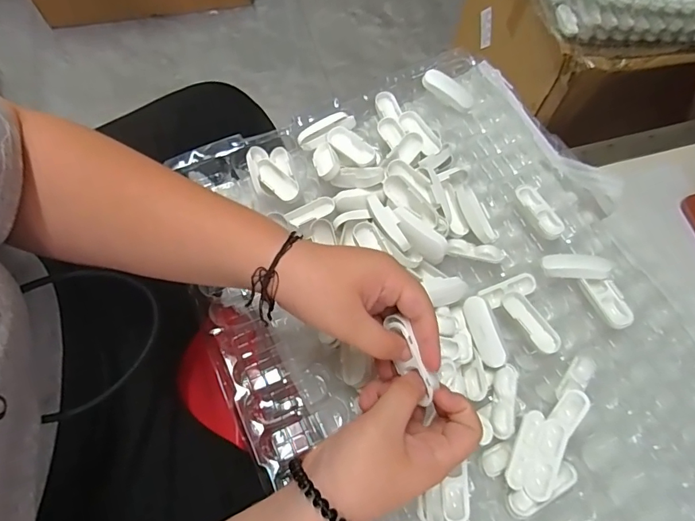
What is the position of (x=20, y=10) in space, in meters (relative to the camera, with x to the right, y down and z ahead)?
(-1.055, -0.807, 1.450)

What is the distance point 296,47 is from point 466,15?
1.834ft

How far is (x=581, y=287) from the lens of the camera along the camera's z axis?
1.439 ft

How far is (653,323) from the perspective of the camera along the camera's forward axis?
0.43 m

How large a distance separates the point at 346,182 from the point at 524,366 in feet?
0.81

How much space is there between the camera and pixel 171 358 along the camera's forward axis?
46.4 centimetres

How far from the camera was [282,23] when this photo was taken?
1466 mm

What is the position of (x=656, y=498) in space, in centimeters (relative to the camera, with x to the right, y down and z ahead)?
(26.0, 20.0, 37.8)

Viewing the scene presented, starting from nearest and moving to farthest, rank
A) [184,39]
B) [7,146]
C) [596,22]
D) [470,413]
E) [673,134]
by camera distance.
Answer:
[7,146]
[470,413]
[673,134]
[596,22]
[184,39]

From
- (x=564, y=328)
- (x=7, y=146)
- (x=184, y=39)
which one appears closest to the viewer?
(x=7, y=146)

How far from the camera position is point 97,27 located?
1.46 meters

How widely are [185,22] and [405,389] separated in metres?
1.55

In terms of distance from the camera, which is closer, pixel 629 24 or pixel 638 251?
pixel 638 251

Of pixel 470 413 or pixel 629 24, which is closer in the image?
pixel 470 413

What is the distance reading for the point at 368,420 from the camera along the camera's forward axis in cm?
29.2

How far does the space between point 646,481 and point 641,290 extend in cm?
17.8

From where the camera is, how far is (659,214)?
52.9cm

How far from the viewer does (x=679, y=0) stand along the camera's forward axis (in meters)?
0.74

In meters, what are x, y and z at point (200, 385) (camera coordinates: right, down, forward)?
(-0.176, 0.149, 0.535)

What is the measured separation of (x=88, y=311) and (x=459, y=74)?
498mm

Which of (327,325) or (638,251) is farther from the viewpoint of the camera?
(638,251)

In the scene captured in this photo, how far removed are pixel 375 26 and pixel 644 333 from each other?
133.6cm

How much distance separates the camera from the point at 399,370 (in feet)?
1.08
